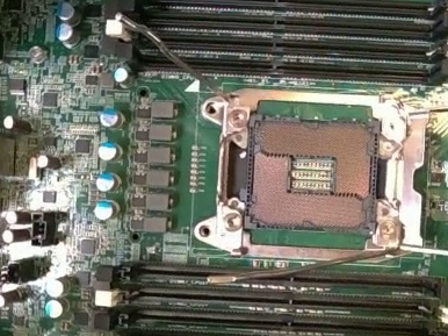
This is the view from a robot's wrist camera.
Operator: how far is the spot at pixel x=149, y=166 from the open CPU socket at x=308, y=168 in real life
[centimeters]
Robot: 7 centimetres
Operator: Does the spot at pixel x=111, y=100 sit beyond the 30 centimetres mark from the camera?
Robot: no
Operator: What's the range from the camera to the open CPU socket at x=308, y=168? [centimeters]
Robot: 21 centimetres
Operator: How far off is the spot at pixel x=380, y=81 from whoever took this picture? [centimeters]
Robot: 21 centimetres
